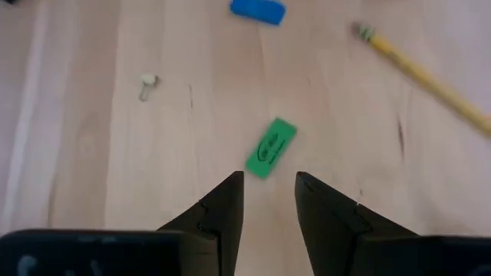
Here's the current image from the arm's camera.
To grasp the green eraser, the gripper must open about 2.0 cm.
In camera coordinates, the green eraser has a depth of 19.4 cm.
